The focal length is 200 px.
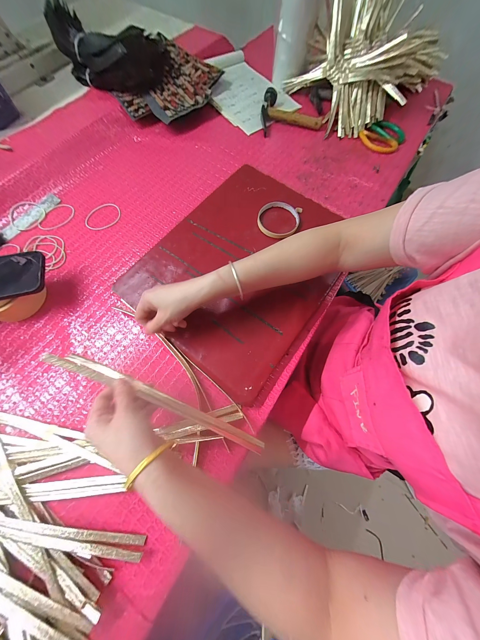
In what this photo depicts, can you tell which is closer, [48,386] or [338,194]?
[48,386]

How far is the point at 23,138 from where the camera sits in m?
0.453

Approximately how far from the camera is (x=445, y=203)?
0.187 metres

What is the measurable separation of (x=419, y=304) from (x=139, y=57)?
758mm

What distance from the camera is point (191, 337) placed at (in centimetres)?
32.9

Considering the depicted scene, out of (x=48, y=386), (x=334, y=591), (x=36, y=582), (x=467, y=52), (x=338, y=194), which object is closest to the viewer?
(x=334, y=591)

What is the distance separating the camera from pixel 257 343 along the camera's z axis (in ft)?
1.085

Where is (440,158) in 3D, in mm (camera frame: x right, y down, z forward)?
(999, -802, 1017)

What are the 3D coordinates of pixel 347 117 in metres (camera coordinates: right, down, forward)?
(0.265, -0.499, 0.504)

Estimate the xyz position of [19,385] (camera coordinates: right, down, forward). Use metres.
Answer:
(-0.349, 0.104, 0.323)

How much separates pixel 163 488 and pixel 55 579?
214mm

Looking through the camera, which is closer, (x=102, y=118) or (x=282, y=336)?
(x=282, y=336)

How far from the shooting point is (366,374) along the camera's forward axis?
25.9 centimetres

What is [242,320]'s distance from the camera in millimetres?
344

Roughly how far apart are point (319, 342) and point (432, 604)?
0.353m

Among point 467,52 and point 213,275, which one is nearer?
point 213,275

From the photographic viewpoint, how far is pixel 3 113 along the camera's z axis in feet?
1.500

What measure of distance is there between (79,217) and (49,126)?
0.251 metres

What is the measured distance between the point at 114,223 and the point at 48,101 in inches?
17.72

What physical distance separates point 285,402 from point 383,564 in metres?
0.242

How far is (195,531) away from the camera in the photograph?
17.1cm

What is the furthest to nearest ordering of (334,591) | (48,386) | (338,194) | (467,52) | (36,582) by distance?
(467,52), (338,194), (48,386), (36,582), (334,591)

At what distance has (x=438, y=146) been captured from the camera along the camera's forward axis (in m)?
0.974
